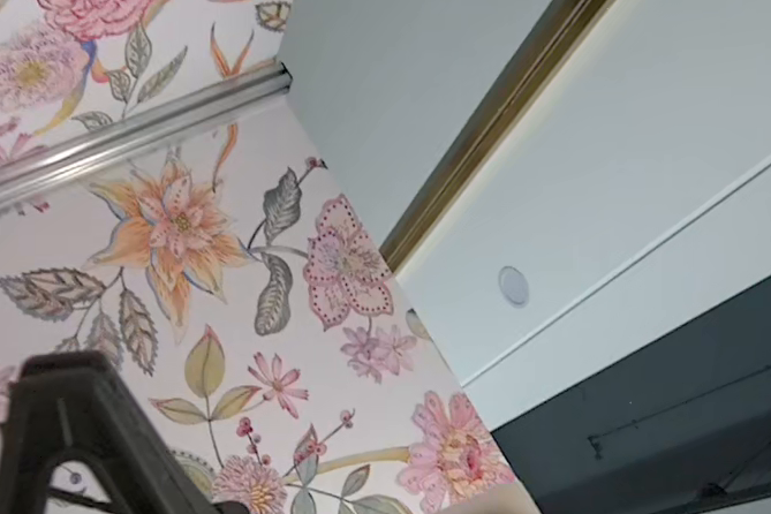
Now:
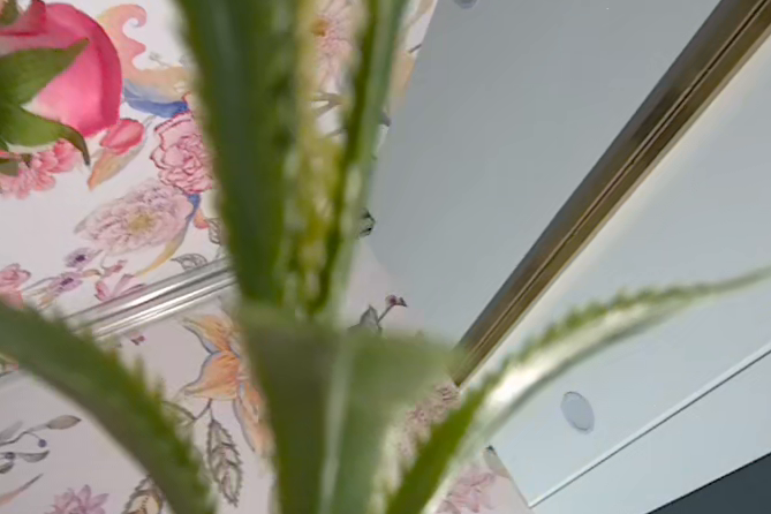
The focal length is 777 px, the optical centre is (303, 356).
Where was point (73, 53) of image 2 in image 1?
out of view
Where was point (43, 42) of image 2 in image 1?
out of view
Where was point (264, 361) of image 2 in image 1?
moved
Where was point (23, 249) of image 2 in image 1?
out of view
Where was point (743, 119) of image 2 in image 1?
out of view
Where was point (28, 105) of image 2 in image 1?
out of view
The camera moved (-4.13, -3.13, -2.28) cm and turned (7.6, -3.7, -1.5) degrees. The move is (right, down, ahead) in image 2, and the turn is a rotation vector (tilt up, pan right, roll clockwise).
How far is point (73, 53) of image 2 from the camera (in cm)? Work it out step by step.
In image 1: out of view, so can't triangulate
Estimated depth ≈ 27.3 cm
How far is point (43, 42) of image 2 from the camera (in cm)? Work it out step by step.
In image 1: out of view, so can't triangulate
Estimated depth ≈ 27.0 cm
